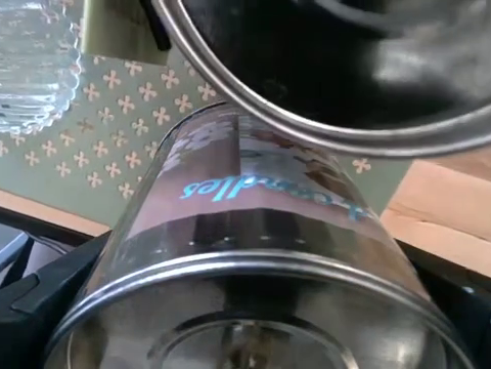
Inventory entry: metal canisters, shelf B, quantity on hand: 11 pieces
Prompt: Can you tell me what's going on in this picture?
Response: A shiny metal can with a printed label is seen up close over a green patterned surface, with another round metal rim above it and a clear ridged glass item in the corner.

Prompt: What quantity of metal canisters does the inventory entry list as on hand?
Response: The entry lists 11 pieces on hand.

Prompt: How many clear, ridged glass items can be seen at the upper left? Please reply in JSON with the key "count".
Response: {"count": 1}

Prompt: What is the fingertip distance to the silvery cylindrical holder at (259, 246)? Round it.
Response: 5cm

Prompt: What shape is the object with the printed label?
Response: Cylindrical, like a can

